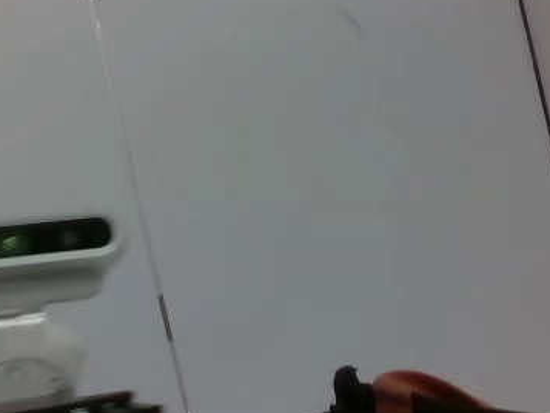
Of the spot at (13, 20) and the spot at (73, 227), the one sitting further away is the spot at (13, 20).
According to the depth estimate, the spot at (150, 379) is 0.84 m from the camera.
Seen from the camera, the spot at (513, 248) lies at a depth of 0.92 m.
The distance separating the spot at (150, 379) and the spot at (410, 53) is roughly 0.39 m.
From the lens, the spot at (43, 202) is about 0.83 m away.
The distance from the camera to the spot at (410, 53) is 0.90 m.
